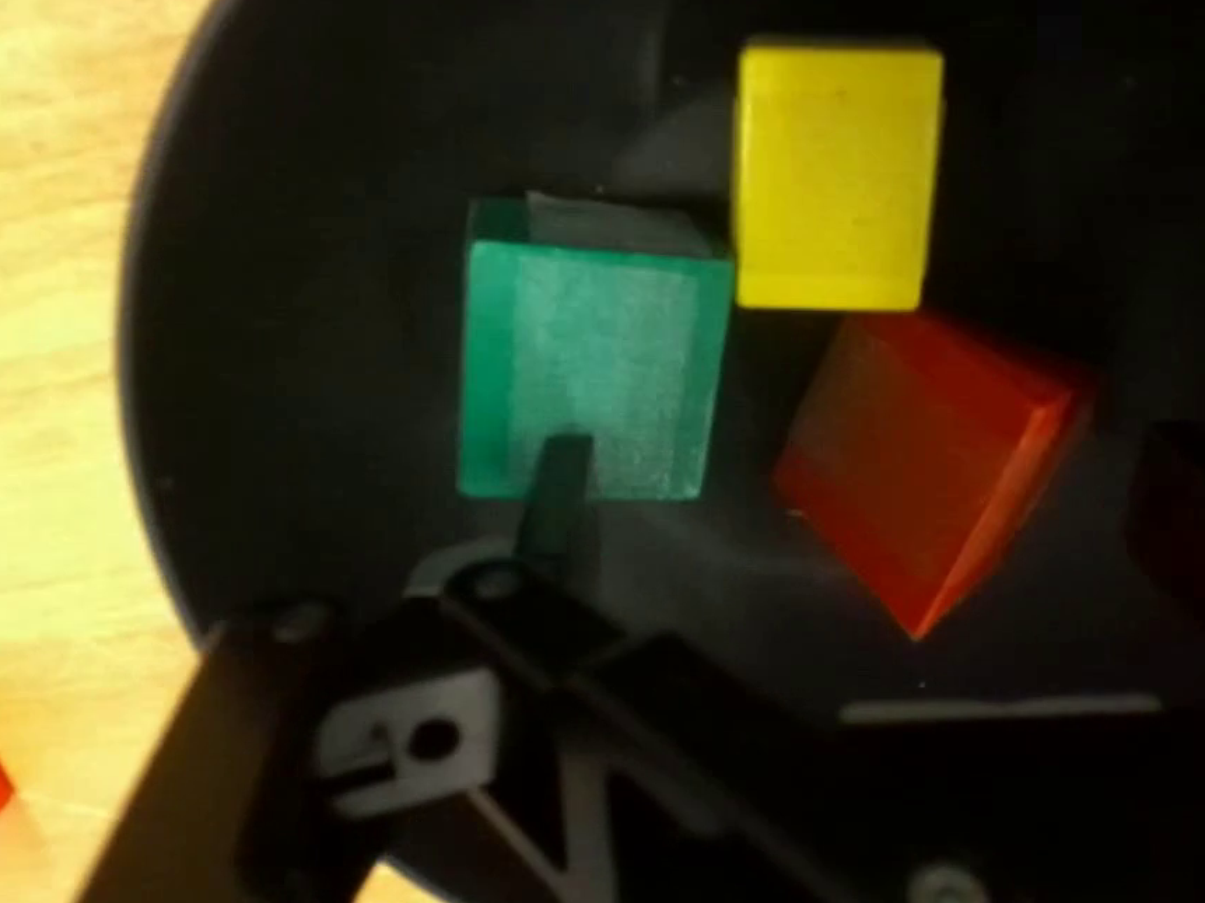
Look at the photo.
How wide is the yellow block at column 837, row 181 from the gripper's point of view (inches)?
Close to 1.1 in.
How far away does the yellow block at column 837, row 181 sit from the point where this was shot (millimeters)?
Around 141 mm.
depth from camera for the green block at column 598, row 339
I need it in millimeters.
Roughly 147 mm.
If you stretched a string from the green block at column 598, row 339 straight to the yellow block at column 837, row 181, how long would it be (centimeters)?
I'd say 4.0 cm.
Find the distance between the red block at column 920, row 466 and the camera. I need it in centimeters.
The red block at column 920, row 466 sits about 15.9 cm away.
